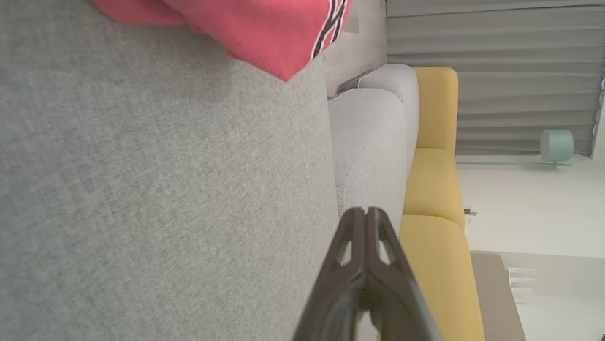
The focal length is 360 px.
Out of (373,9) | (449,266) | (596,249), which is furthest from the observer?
(373,9)

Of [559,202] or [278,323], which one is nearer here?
[278,323]

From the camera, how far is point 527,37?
10.072 ft

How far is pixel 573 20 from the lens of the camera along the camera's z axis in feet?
9.515

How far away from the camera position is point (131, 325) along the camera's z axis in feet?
0.453

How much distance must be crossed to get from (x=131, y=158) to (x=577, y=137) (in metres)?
4.172

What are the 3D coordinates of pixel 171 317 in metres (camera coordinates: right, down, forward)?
(-0.054, 0.061, 0.155)

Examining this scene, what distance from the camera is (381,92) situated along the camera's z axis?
1483 mm

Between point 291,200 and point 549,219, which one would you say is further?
point 549,219

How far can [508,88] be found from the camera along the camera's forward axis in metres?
3.262

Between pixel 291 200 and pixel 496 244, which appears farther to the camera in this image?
pixel 496 244

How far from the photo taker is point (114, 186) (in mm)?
133

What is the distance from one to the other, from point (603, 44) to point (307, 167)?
3.928m

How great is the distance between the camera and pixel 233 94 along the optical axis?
0.197 metres

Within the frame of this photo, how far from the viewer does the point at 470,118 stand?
11.386 ft

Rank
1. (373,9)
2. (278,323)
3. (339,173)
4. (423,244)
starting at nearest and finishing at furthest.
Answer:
1. (278,323)
2. (339,173)
3. (423,244)
4. (373,9)

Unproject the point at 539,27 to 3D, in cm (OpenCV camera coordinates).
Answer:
(215.4, -132.3, 300.8)

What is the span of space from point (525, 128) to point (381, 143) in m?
3.164

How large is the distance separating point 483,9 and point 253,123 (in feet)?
11.979

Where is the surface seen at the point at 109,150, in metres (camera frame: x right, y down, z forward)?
(-0.064, -0.006, 0.131)

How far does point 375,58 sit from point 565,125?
2110 millimetres

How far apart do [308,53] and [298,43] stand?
14 millimetres

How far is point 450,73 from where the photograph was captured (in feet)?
8.710
